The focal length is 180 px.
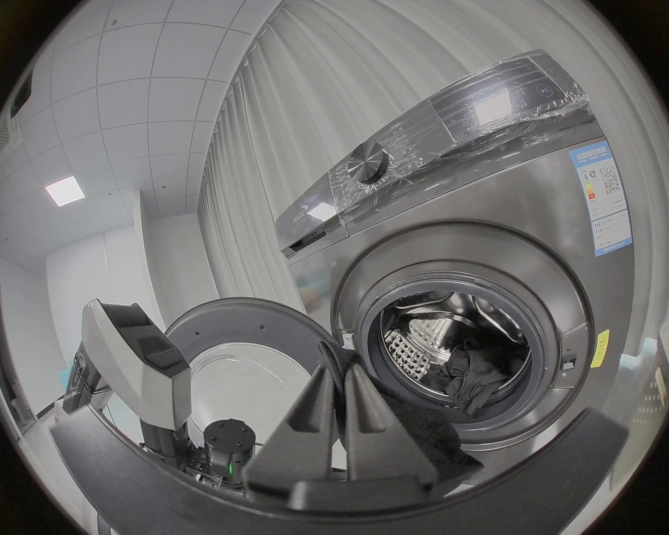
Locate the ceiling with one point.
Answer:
(124, 84)

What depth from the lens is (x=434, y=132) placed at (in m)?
0.162

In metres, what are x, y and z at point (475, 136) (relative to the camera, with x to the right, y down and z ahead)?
(0.147, -0.137, 0.132)

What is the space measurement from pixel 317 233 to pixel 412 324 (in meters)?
0.482

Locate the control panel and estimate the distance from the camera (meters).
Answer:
[452, 119], 0.144 meters

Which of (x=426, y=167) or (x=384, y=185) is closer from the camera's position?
(x=426, y=167)

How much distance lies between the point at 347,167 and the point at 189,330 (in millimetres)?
405

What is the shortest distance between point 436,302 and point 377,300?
0.325 metres

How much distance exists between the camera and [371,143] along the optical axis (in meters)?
0.213

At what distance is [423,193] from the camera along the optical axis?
0.645 feet

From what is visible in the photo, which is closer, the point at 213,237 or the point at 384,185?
the point at 384,185

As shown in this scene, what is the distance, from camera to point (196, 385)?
0.814 ft

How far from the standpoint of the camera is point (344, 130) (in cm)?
69.1

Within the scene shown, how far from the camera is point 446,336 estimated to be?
1.658 feet

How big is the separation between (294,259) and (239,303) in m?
0.163

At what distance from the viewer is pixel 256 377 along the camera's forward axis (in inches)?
10.83

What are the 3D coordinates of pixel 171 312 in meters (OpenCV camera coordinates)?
(-3.129, 0.866, 2.658)

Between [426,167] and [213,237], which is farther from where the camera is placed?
[213,237]

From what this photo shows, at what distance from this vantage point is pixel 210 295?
3.285 meters
